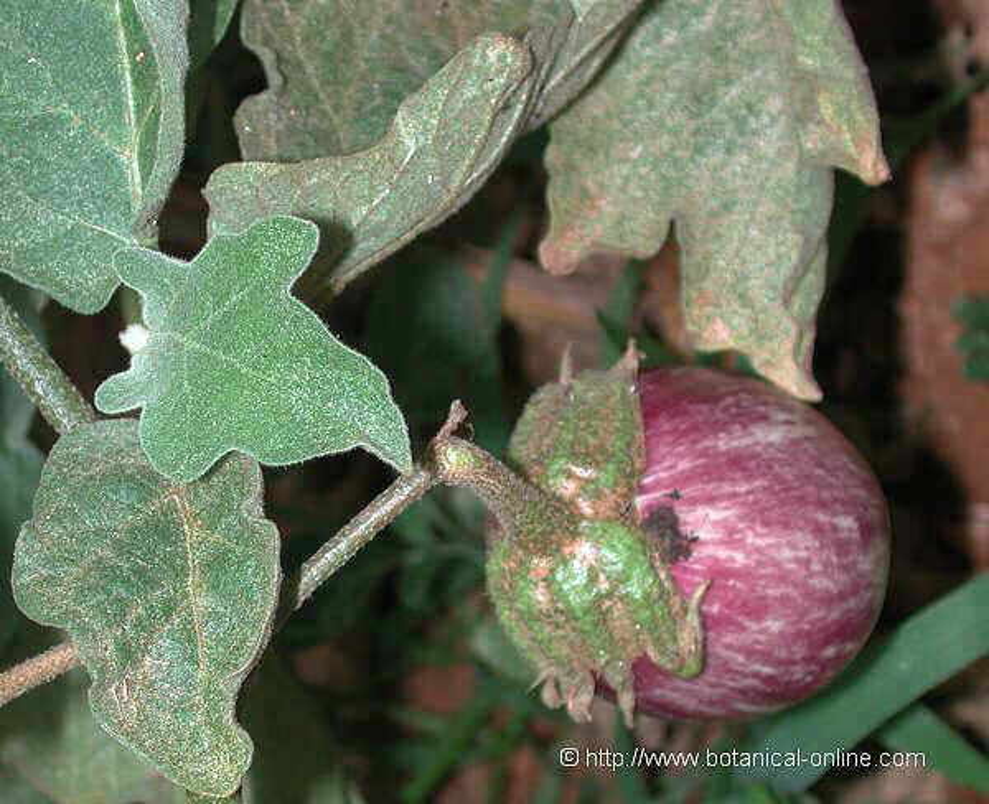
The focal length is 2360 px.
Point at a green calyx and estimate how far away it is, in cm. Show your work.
Location: (581, 542)
Endpoints: (544, 387), (630, 724)
Size in pixels = √((630 − 544)² + (724 − 387)²) = 348 px
Real size ≈ 7.3 cm
Depth = focal length × real size / size in pixels = 2360 × 7.3 / 348 = 49.5 cm
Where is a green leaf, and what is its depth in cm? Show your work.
Location: (155, 595)
Endpoints: (96, 424), (221, 793)
Size in pixels = √((221 − 96)² + (793 − 424)²) = 390 px
Real size ≈ 6.9 cm
Depth = focal length × real size / size in pixels = 2360 × 6.9 / 390 = 41.8 cm
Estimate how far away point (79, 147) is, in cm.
46.3
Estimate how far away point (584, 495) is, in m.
0.500
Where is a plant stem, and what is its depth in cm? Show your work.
Location: (361, 531)
Endpoints: (292, 598), (427, 470)
Size in pixels = √((427 − 292)² + (598 − 470)²) = 186 px
Real size ≈ 3.5 cm
Depth = focal length × real size / size in pixels = 2360 × 3.5 / 186 = 44.4 cm
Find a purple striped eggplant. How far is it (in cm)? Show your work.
Location: (679, 541)
Endpoints: (439, 475), (881, 593)
Size in pixels = √((881 − 439)² + (593 − 475)²) = 457 px
Real size ≈ 9.7 cm
Depth = focal length × real size / size in pixels = 2360 × 9.7 / 457 = 50.1 cm
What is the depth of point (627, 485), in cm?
50.1
